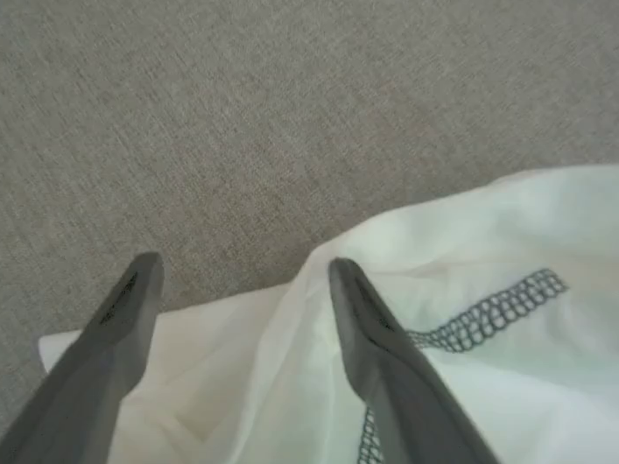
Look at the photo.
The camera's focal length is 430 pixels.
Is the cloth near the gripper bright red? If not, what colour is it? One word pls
White

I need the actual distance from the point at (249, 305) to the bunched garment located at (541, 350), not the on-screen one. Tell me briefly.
Estimated: 3.8 inches.

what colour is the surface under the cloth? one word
Grey

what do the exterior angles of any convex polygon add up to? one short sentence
They always add up to 360 degrees, taking one at each vertex.

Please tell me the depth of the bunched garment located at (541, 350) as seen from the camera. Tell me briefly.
Maybe 6.0 inches.

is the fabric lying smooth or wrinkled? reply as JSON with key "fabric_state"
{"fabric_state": "wrinkled"}

